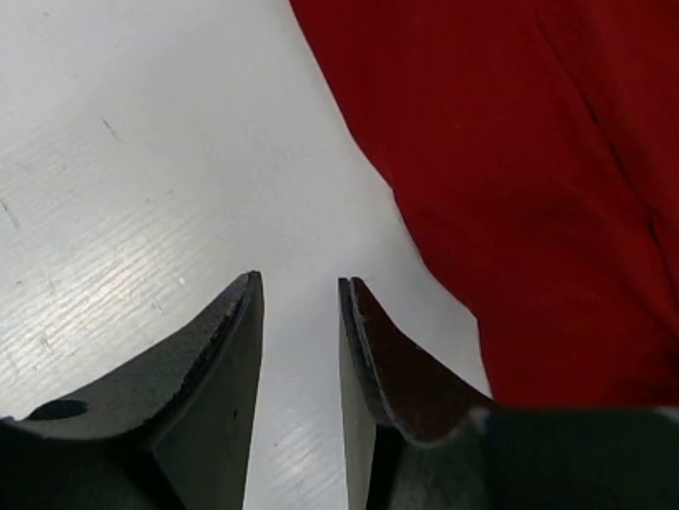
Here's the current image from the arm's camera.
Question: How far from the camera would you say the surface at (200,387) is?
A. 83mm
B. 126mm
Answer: A.

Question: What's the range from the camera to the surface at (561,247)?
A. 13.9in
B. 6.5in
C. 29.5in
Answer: A.

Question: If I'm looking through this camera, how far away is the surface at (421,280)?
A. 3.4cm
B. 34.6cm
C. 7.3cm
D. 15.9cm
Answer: B.

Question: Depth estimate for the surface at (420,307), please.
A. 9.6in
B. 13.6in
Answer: B.

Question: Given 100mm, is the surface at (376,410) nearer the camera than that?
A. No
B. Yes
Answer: B.

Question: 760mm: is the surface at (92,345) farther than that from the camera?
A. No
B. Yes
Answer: A.

